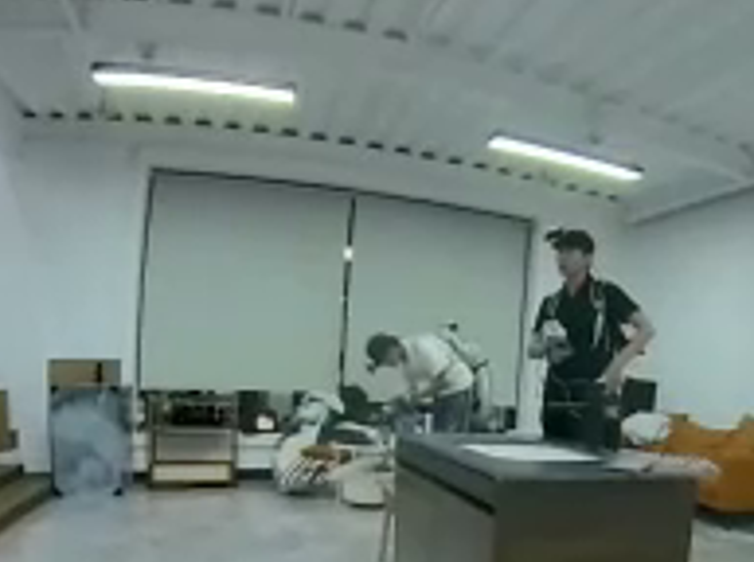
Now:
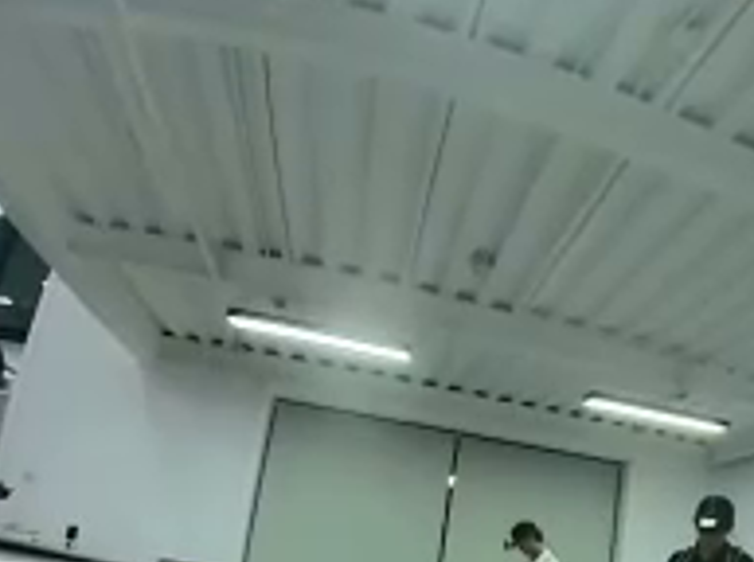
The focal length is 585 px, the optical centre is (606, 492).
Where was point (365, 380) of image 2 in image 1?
[248, 139]
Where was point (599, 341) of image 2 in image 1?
[504, 74]
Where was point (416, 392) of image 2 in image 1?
[304, 147]
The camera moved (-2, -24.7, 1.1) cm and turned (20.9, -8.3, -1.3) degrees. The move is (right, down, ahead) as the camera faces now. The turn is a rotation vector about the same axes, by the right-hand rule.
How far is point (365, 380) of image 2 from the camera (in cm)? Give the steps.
In image 1: (248, 139)
Lens distortion: too large to triangulate
Depth: about 489.3 cm
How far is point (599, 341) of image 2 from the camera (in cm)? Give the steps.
In image 1: (504, 74)
Lens distortion: too large to triangulate
Depth: about 370.1 cm
